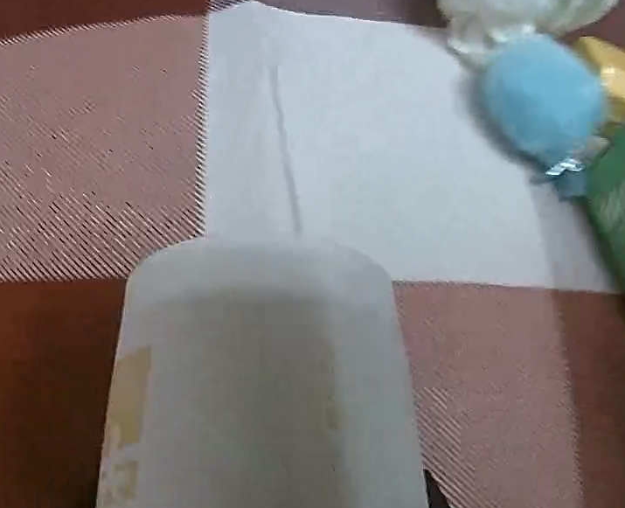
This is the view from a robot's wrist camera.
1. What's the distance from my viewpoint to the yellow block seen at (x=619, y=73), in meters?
Somewhere near 0.181 m.
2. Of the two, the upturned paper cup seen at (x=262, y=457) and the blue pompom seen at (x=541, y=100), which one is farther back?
I think the blue pompom.
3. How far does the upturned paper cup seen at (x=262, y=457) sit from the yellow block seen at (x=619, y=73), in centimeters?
Straight line: 19.6 cm.
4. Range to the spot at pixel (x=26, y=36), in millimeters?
187 mm or so.
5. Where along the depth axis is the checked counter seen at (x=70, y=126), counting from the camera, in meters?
Its depth is about 0.166 m.
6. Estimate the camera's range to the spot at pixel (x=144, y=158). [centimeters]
Around 16.2 cm.
